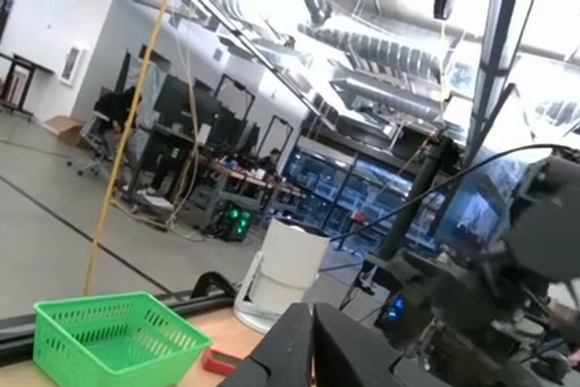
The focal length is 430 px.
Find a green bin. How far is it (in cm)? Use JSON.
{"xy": [116, 348], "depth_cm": 47.0}
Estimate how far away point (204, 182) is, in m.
4.57
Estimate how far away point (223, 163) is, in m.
4.44
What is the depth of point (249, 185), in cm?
470.7
